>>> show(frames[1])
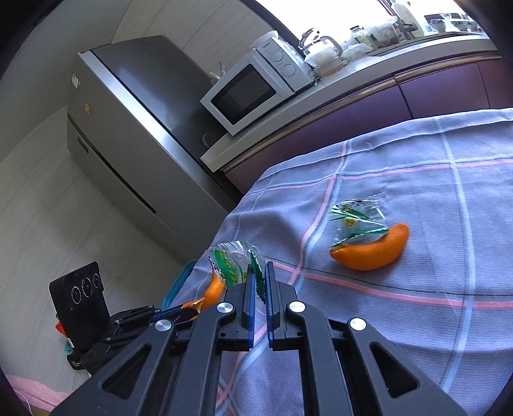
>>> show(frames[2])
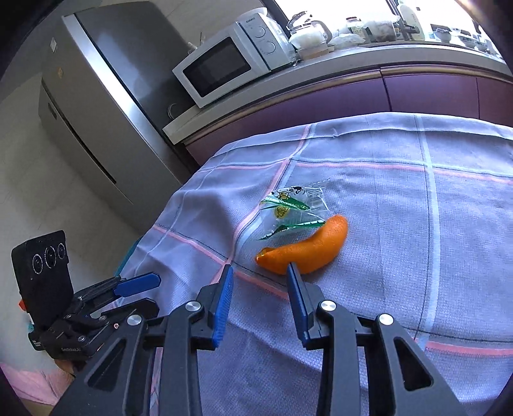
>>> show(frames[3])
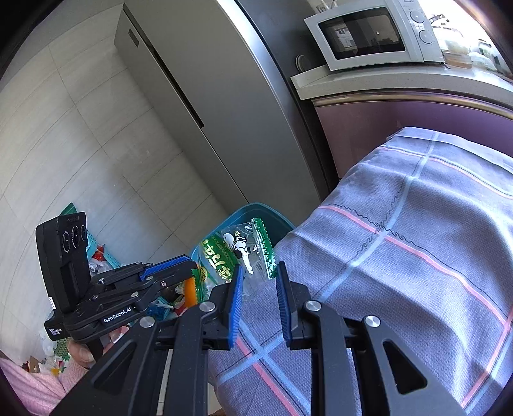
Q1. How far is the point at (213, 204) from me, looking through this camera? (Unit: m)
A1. 1.472 metres.

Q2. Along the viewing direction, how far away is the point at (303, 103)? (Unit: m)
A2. 0.551 metres.

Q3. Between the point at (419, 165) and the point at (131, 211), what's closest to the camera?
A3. The point at (419, 165).

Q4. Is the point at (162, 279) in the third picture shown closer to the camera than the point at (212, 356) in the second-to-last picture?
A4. No.

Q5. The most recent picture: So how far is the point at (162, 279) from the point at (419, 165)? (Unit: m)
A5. 0.312 metres.

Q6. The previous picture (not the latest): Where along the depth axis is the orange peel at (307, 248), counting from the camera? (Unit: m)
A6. 0.125 metres.

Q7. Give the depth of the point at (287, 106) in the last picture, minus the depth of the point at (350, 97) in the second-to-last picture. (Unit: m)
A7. 0.124 metres.

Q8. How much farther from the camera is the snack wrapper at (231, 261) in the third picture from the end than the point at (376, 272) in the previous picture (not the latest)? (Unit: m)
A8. 0.035 metres.

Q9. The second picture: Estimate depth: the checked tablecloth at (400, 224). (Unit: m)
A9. 0.119 metres.

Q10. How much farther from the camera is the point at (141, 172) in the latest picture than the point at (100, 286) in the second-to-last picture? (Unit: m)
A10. 0.918 metres.

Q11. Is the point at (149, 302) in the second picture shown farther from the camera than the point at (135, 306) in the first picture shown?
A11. No.

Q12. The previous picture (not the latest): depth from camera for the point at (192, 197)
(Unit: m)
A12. 0.298 metres.

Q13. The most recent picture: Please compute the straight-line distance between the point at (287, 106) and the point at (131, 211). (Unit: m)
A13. 1.115 metres.

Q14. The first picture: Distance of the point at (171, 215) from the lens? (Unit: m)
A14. 1.009 metres.

